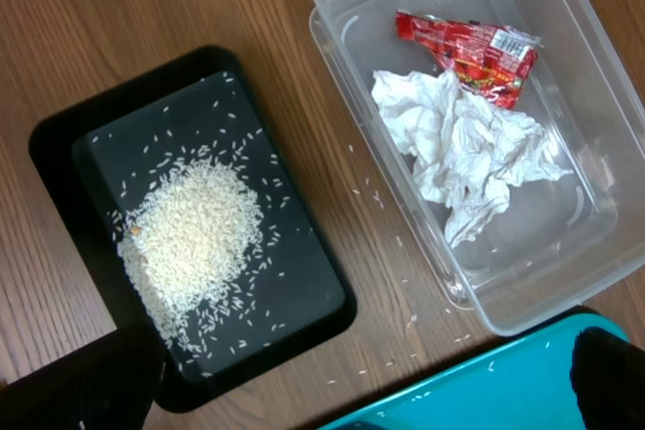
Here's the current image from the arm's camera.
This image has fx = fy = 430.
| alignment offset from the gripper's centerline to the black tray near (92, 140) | 25.2 centimeters left, then 5.6 centimeters down |
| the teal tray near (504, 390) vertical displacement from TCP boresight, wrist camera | 28.3 centimeters down |
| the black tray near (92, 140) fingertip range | 39.4 centimeters |
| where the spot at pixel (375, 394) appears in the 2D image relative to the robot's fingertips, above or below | below |
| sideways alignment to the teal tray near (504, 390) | 13.1 centimeters right |
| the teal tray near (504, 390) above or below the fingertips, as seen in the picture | below |
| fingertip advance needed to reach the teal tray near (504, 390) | 21.8 centimeters |
